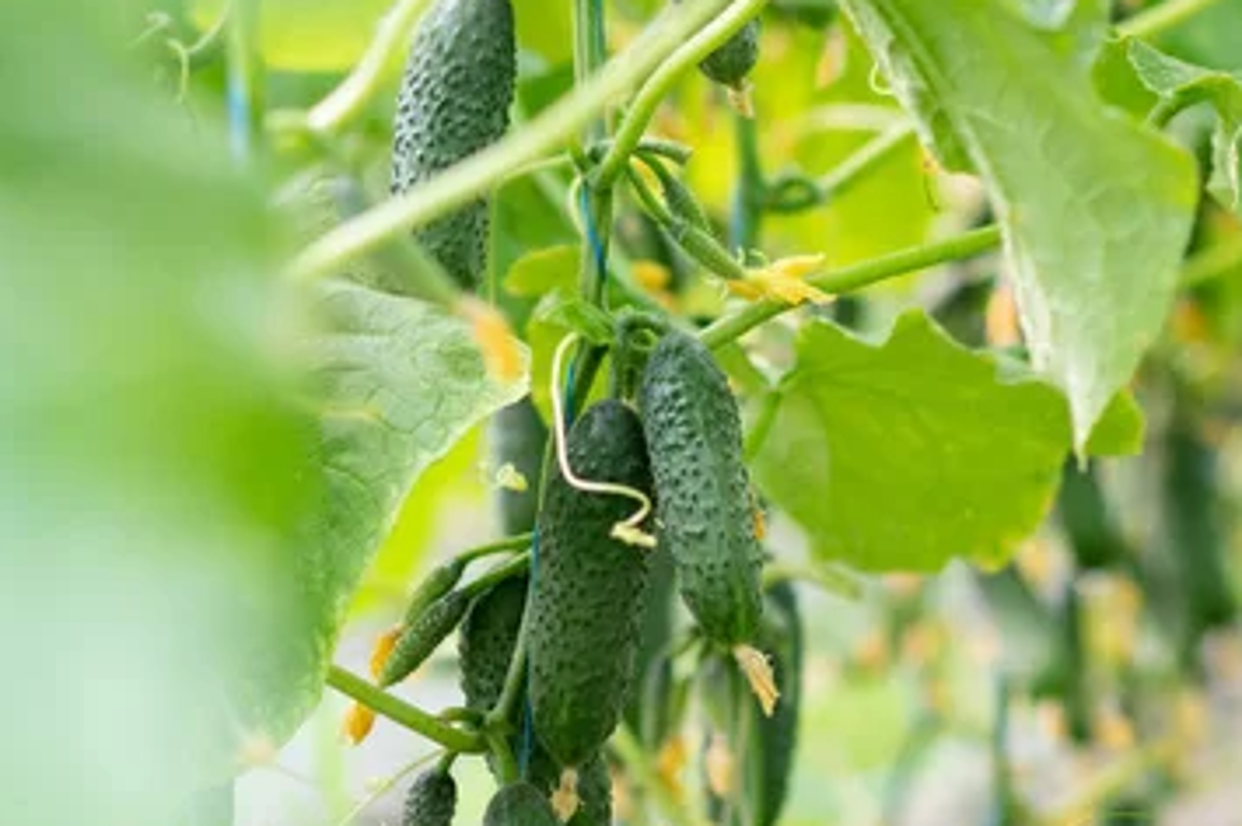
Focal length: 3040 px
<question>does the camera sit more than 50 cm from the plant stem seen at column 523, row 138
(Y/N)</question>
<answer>Y</answer>
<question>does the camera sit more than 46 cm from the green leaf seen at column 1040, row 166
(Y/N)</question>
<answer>Y</answer>
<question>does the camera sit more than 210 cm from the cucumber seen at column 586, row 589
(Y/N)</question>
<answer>N</answer>
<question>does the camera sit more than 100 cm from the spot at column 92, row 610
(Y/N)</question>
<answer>N</answer>
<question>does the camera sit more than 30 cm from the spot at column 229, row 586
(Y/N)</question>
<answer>Y</answer>
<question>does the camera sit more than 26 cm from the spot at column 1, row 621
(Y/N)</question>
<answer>Y</answer>
